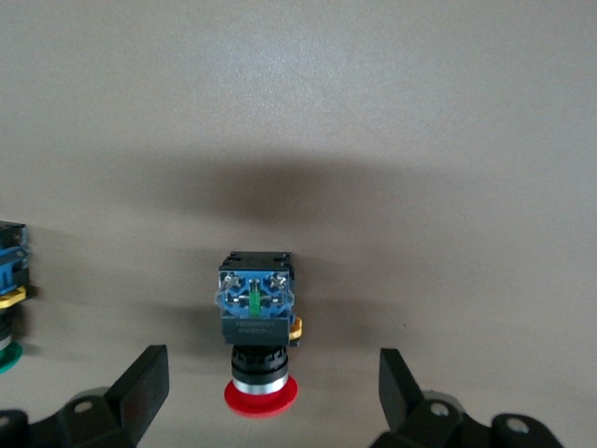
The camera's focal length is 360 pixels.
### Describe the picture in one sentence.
A push-button switch with a red cap and a blue and black body lies on a plain grey surface between two black gripper fingers, with a similar green-capped switch partly visible at the left edge.

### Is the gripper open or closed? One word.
Open

### Is the separation between the point at (346,119) and the camera under 8.2 centimeters?
no

### Estimate how far from the lens the red button at (256,316) is.
16.6 centimeters

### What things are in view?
Red push-button switch, partial green push-button switch, black gripper fingers

### What depth does the camera see the point at (538,338) at?
20.4 centimeters

### Check: the point at (41,66) nearer than 41 centimeters to camera?
yes

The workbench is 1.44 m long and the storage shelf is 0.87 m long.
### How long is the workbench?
1.44 m

